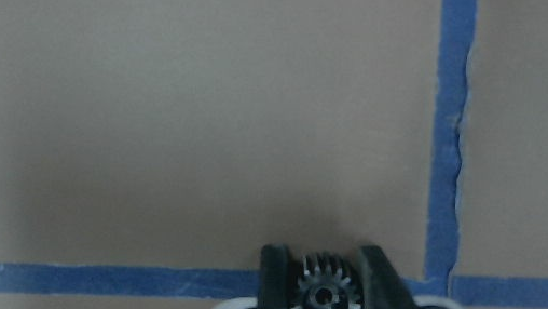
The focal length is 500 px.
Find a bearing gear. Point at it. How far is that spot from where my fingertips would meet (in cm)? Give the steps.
Where the fingertips would meet: pixel (324, 275), depth ≈ 16.0 cm
Bearing gear: pixel (327, 301), depth ≈ 13.8 cm
Ahead = object depth - fingertip depth = 13.8 - 16.0 = -2.2 cm
Right of the fingertips ≈ -0.1 cm
Down from the fingertips ≈ -0.1 cm
Straight-line distance = √(ahead² + right² + down²) = √((-2.2)² + (-0.1)² + (-0.1)²) = 2.2 cm
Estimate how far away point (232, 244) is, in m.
0.15
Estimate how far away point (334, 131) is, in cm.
14.8
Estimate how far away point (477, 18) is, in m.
0.14
